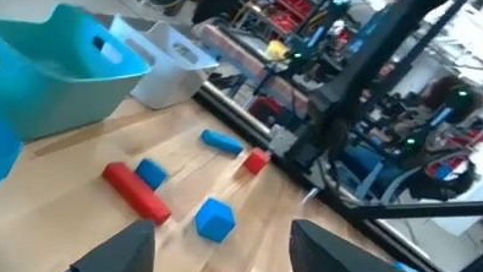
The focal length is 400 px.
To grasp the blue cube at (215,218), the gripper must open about forty-three millimetres.
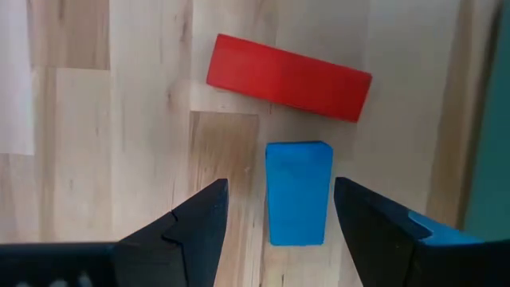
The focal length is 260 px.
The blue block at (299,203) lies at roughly one hundred twenty-nine millimetres from the camera.
